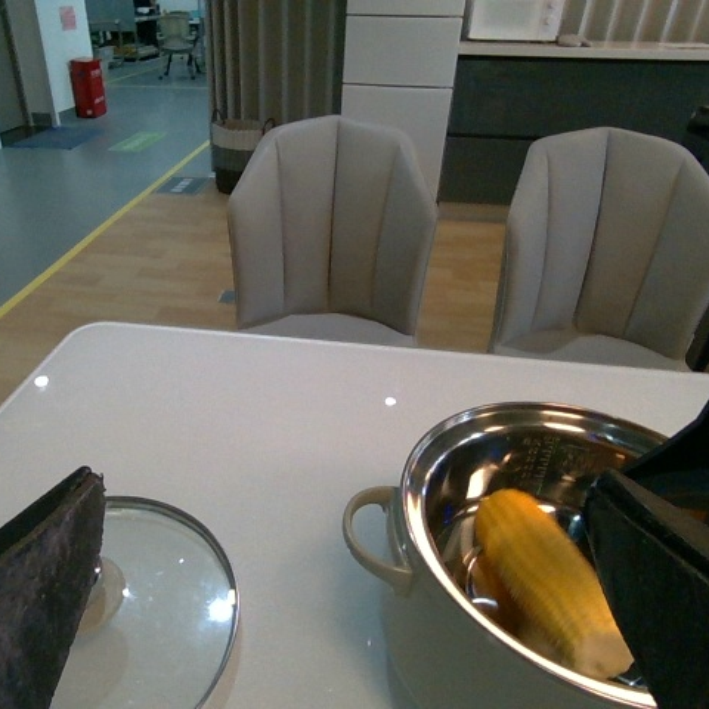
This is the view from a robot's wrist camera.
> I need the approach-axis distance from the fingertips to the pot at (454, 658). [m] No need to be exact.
0.13 metres
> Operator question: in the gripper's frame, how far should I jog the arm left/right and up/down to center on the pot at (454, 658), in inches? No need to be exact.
3 inches to the right, 9 inches down
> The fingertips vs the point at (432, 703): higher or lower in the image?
higher
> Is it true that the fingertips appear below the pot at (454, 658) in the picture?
no
